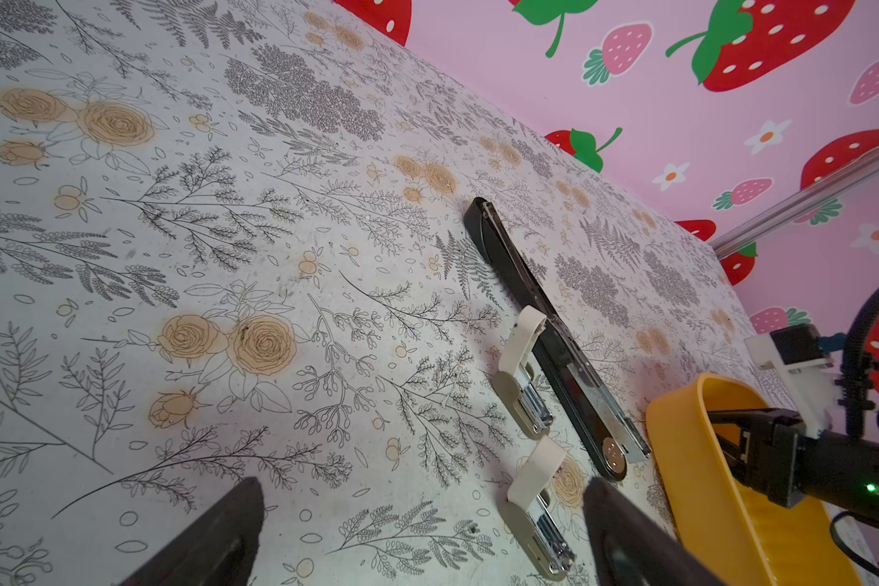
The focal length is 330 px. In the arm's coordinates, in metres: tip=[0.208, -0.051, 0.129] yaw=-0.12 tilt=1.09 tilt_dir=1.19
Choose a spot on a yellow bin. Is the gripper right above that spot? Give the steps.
Yellow bin: pixel (747, 532)
Going straight down, the gripper lands at: (324, 513)
Error right in the picture ≈ 0.316 m
Error up in the picture ≈ -0.013 m
Picture right, in the arm's axes = (cos(yaw), sin(yaw)) = (cos(-0.12), sin(-0.12)) = (0.993, -0.120)
Picture up, in the arm's axes = (-sin(yaw), cos(yaw)) = (0.120, 0.993)
Move = error right × picture right + error up × picture up = 0.316 × (0.993, -0.120) + (-0.013) × (0.120, 0.993) = (0.312, -0.051) m
Goal = tip + move = (0.208, -0.051) + (0.312, -0.051) = (0.520, -0.102) m
Distance to move = √(0.312² + (-0.051)²) = 0.316 m
Lined up (within 0.02 m)? 0.316 ≥ 0.02, so no
